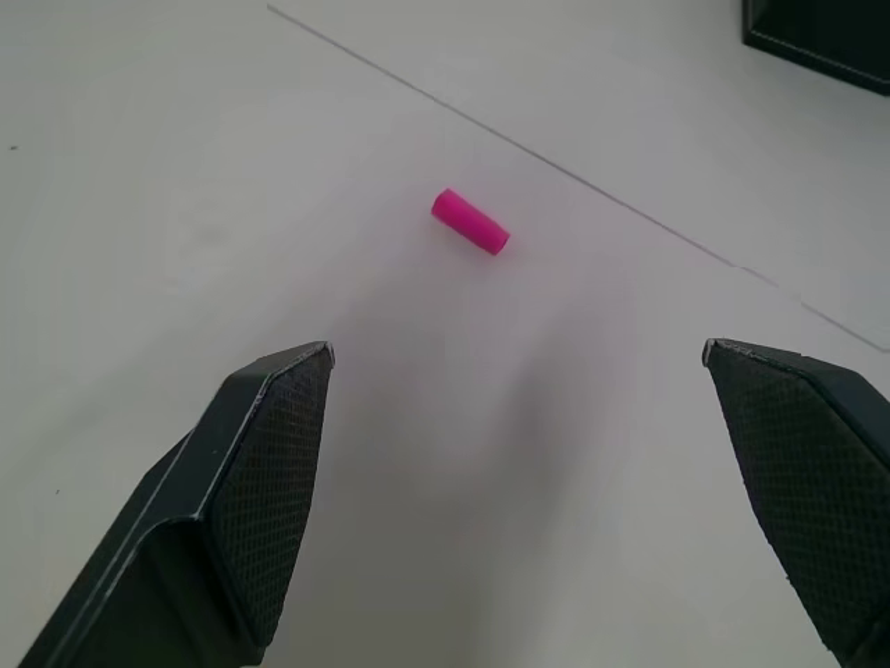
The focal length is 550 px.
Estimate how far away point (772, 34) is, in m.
0.362
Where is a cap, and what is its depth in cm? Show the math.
Pixel: (470, 221)
Opposite edges: (435, 198), (504, 245)
Apparent span = √((504 − 435)² + (245 − 198)²) = 83 px
True span ≈ 3.2 cm
Distance = focal length × true span ÷ apparent span = 550 × 3.2 ÷ 83 = 21.2 cm
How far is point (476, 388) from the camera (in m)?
0.192
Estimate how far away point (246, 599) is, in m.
0.064
